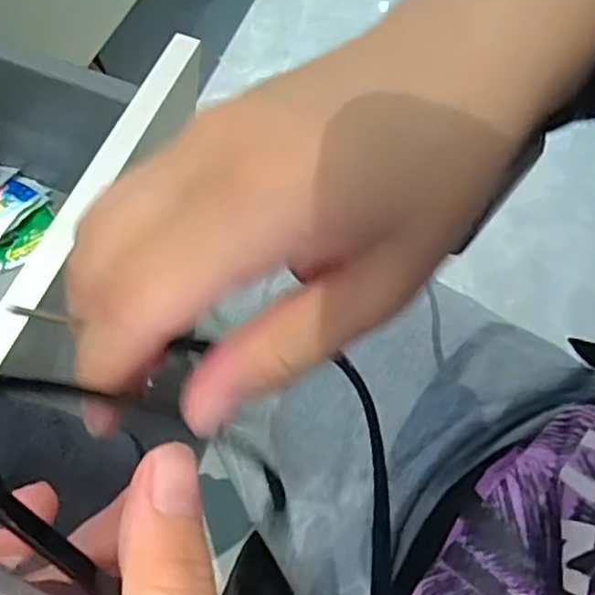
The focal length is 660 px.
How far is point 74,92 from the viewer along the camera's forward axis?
0.457m

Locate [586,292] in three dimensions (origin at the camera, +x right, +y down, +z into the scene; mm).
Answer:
(372, -9, 944)

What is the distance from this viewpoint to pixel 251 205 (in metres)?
0.135

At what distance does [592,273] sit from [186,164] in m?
0.908

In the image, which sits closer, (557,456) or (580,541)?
(580,541)

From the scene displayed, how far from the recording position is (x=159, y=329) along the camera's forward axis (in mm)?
142

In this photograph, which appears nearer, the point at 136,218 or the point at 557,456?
the point at 136,218

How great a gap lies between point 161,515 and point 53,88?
1.344 ft

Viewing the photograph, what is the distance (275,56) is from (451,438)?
84.6 cm

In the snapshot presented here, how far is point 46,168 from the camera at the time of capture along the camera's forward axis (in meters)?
0.549

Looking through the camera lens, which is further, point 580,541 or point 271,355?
point 580,541

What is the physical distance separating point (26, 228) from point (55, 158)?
6.4 centimetres

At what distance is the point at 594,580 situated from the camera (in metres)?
0.195

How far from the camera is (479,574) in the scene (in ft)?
0.842

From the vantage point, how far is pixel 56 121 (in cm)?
48.9

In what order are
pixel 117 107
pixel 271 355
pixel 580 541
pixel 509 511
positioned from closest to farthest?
pixel 271 355, pixel 580 541, pixel 509 511, pixel 117 107

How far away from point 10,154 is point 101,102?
14.1 cm

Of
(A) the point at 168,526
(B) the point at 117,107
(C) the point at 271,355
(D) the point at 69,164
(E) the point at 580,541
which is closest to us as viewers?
(A) the point at 168,526

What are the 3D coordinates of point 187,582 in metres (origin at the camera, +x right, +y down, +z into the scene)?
(-0.021, 0.054, 0.126)

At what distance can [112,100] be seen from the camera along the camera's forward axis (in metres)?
0.451

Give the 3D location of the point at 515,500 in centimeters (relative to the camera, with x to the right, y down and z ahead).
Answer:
(8.0, 7.6, 27.1)

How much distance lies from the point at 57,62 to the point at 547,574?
1.392 feet

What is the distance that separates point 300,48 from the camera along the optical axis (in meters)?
1.104
